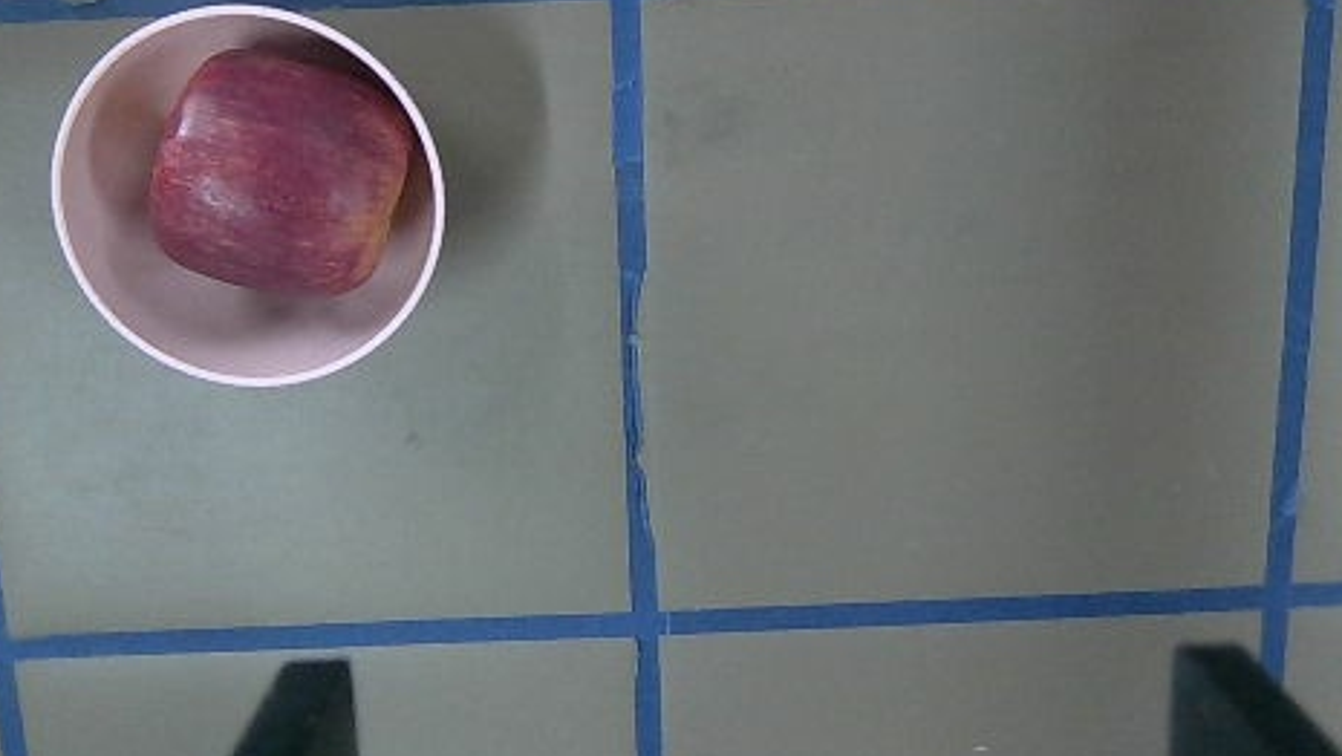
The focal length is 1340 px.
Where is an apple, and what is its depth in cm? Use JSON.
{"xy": [287, 154], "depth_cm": 39.9}
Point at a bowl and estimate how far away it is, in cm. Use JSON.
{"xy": [223, 333], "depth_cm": 43.3}
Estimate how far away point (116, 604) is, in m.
0.496
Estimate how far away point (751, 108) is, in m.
0.457
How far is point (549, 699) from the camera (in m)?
0.504
